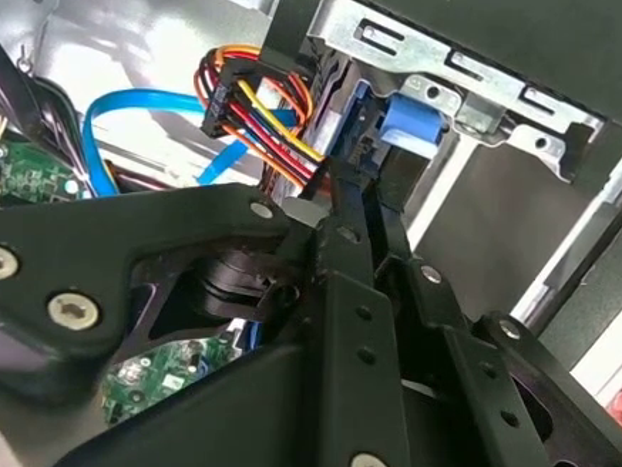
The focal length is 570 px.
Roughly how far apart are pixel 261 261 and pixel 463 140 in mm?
85

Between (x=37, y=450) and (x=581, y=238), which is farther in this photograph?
(x=581, y=238)

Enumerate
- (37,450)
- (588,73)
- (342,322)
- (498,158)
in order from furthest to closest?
(498,158), (588,73), (342,322), (37,450)

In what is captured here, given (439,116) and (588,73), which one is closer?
(588,73)

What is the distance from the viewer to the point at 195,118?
1.060ft

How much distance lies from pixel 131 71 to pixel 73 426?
0.276m

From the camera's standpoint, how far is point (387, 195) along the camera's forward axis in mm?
155

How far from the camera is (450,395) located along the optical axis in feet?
0.298

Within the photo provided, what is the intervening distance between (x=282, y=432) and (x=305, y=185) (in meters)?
0.095

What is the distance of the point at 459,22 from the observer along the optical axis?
13.4cm

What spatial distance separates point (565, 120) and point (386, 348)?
0.097 m

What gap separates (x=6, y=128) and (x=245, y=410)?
0.299 metres

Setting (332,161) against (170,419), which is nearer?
(170,419)

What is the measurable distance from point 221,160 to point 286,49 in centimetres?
12.6

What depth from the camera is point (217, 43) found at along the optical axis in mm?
303

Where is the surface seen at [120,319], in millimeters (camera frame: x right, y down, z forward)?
(-24, 11, 72)

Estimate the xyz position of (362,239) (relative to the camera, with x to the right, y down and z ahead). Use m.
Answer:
(0.011, 0.001, 0.123)

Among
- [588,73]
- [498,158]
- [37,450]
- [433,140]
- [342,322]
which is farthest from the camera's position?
[498,158]

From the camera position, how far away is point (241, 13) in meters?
0.296

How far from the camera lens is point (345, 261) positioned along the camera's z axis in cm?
11.2

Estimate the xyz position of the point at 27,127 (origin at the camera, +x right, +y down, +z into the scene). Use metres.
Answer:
(-0.109, -0.041, 0.216)

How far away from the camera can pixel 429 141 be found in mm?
161

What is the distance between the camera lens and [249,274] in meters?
0.110
